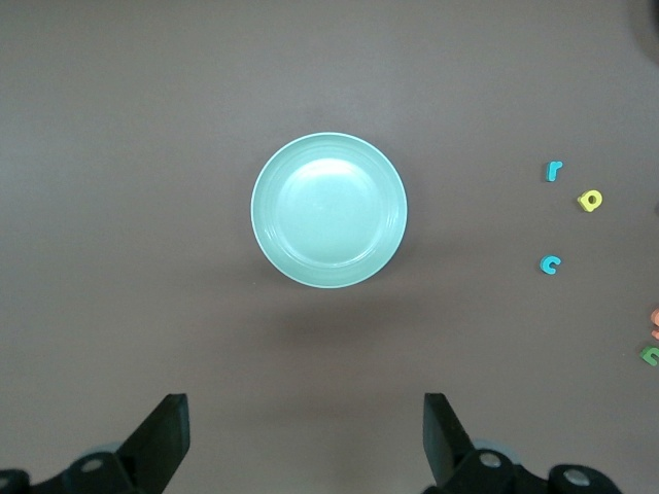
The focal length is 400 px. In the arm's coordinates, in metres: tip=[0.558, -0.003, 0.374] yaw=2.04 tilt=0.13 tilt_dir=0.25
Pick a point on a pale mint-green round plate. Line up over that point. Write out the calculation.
Pale mint-green round plate: at (327, 198)
Where the gripper would land: (332, 238)
Offset right in the picture ≈ -0.006 m
Offset up in the picture ≈ 0.053 m
Picture right, in the arm's axes = (cos(yaw), sin(yaw)) = (cos(2.04), sin(2.04)) = (-0.452, 0.892)
Picture up, in the arm's axes = (-sin(yaw), cos(yaw)) = (-0.892, -0.452)
Move = offset right × picture right + offset up × picture up = -0.006 × (-0.452, 0.892) + 0.053 × (-0.892, -0.452) = (-0.045, -0.029) m
Target = tip + move = (0.558, -0.003) + (-0.045, -0.029) = (0.513, -0.032) m
Length of the move = √((-0.045)² + (-0.029)²) = 0.054 m
Lined up before the move (within 0.02 m)? 0.054 ≥ 0.02, so no
